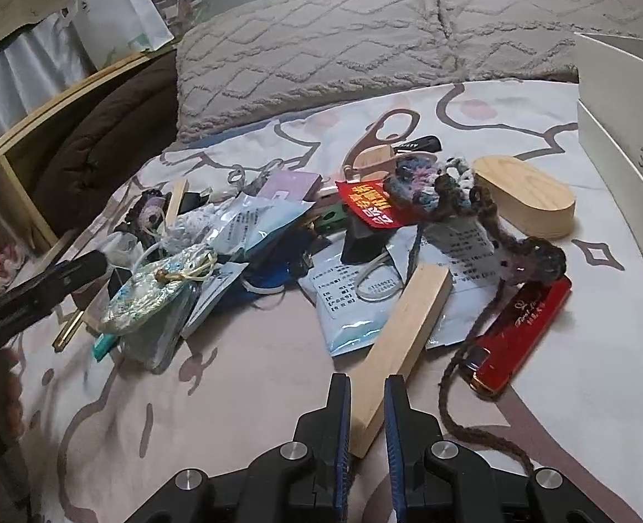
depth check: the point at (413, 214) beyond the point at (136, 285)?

No.

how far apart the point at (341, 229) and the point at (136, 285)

Roughly 17.0 cm.

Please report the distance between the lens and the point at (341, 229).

Roughly 25.4 cm.

